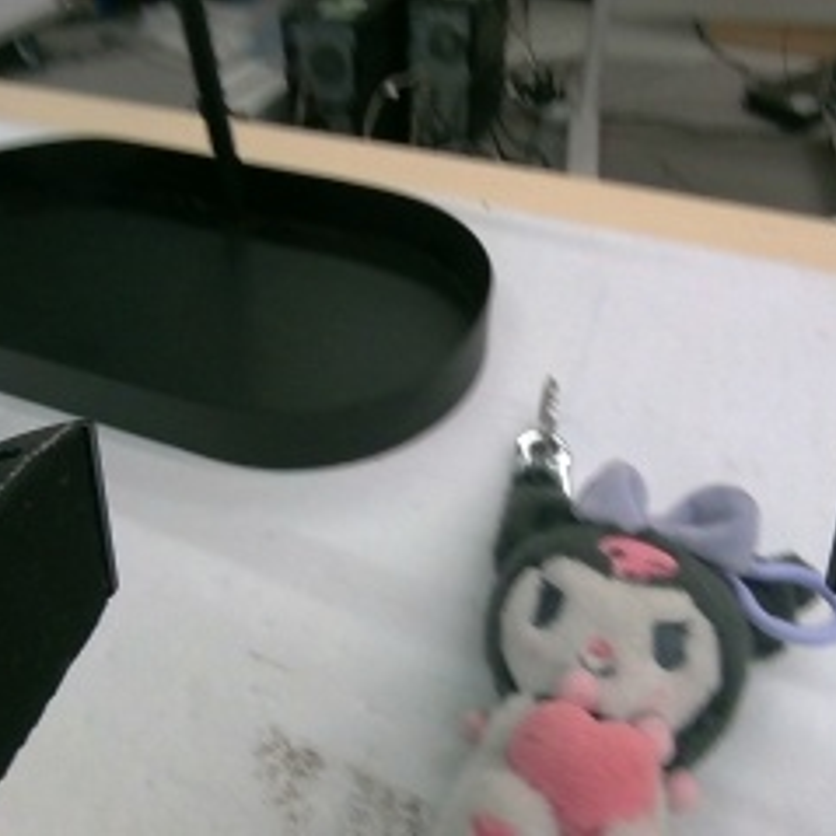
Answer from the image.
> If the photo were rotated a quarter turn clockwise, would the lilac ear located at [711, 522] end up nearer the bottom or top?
bottom
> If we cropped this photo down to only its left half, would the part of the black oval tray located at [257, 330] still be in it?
yes
